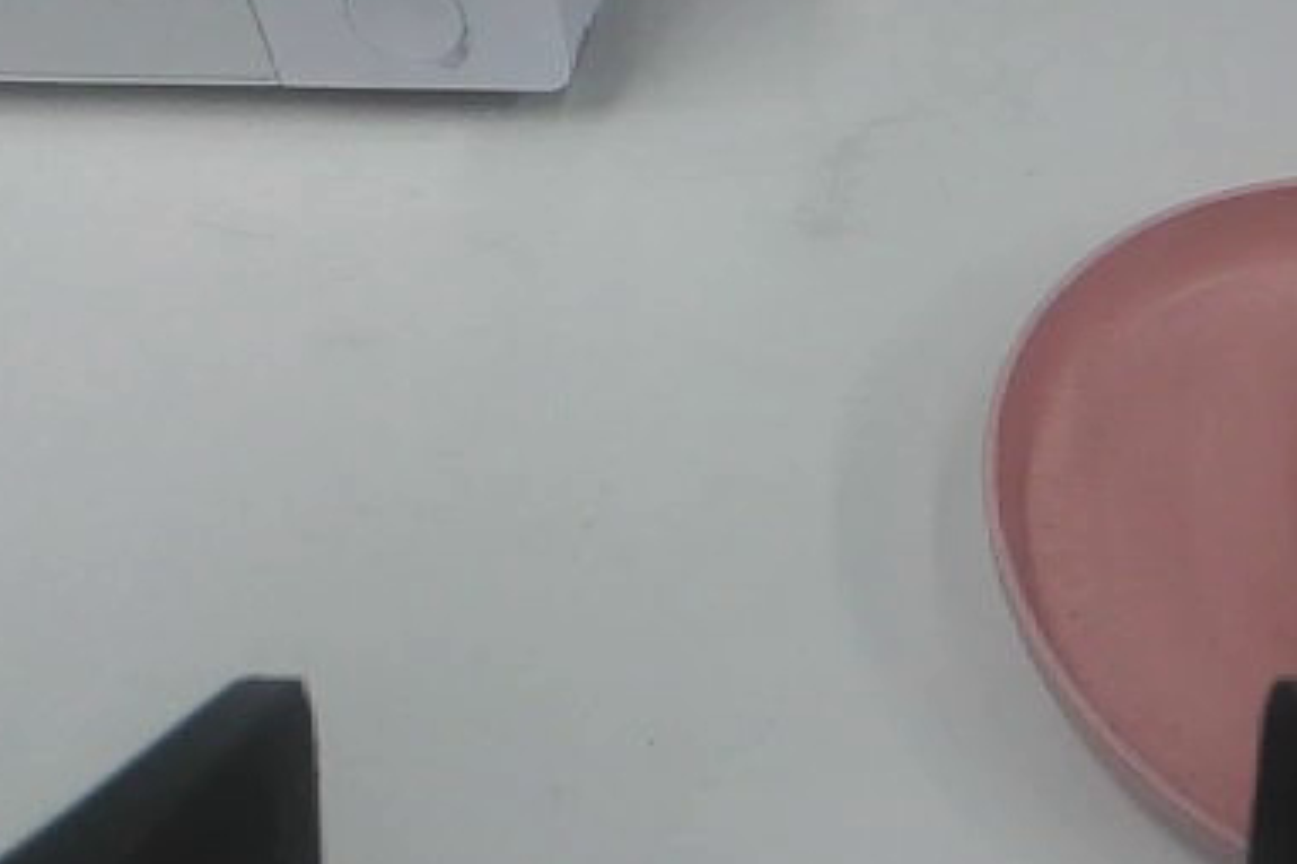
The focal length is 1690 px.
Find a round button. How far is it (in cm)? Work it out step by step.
Position in the image: (401, 11)
Edges: (348, 10), (466, 20)
Apparent size = √((466 − 348)² + (20 − 10)²) = 118 px
Real size ≈ 3.5 cm
Depth = focal length × real size / apparent size = 1690 × 3.5 / 118 = 50.1 cm
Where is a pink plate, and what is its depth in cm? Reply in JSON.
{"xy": [1200, 394], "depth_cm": 43.7}
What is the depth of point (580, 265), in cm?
49.6
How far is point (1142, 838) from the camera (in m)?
0.367
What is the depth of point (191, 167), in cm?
53.5
